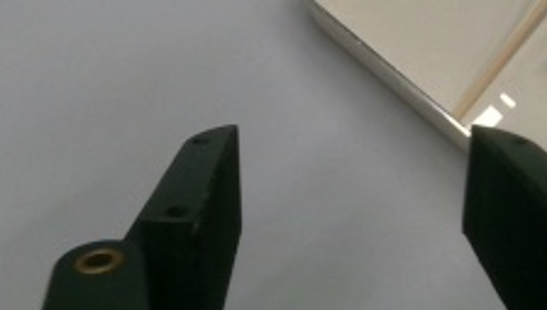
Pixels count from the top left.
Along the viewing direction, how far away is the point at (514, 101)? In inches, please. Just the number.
7.1
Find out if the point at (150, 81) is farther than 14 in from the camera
No.
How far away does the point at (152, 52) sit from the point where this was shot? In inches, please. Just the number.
7.6
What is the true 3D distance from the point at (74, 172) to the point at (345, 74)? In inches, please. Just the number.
3.8
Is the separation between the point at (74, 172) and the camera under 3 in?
No.
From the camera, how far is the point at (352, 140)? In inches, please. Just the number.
6.9
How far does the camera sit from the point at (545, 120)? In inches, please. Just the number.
6.9
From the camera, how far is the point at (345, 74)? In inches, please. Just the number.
7.4
